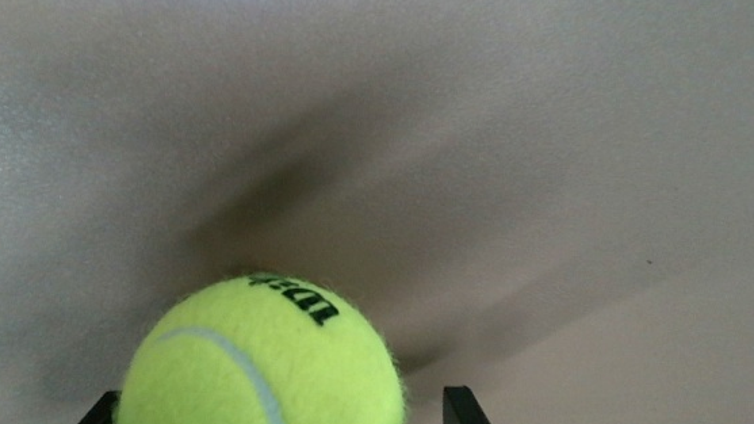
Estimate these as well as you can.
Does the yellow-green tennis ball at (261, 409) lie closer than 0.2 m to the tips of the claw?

yes

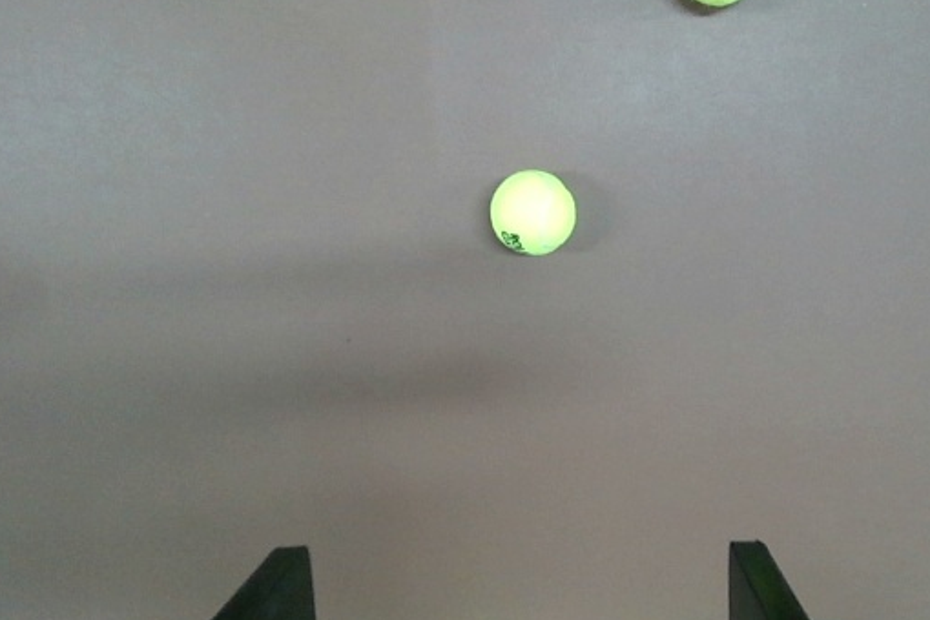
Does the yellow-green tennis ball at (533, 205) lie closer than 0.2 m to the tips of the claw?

no

